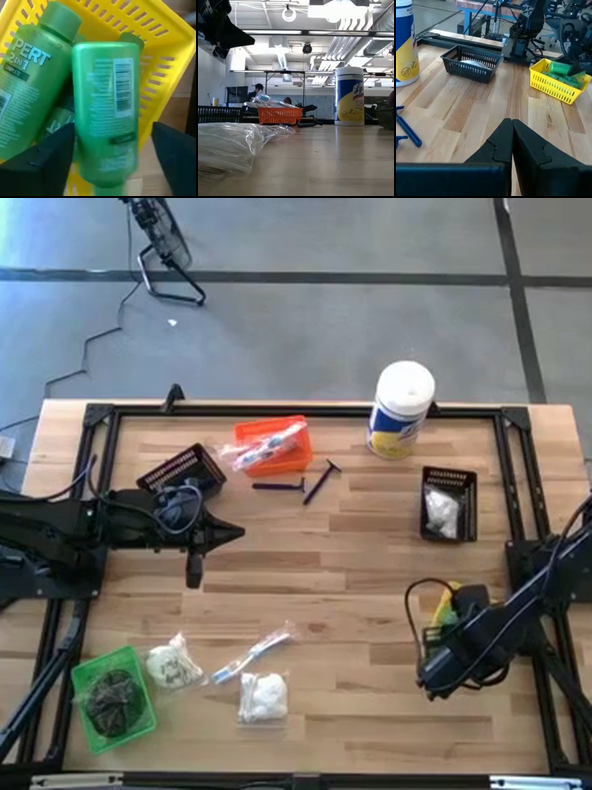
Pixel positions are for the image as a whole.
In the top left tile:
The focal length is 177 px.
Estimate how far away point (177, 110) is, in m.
0.20
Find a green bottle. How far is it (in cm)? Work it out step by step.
Position in the image: (104, 109)
Endpoints: (74, 118), (137, 118)
Size in pixels = 137 − 74 = 63 px
Physical size ≈ 3.5 cm
Depth = focal length × physical size / size in pixels = 177 × 3.5 / 63 = 9.8 cm
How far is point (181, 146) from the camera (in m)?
0.07
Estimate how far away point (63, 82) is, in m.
0.11
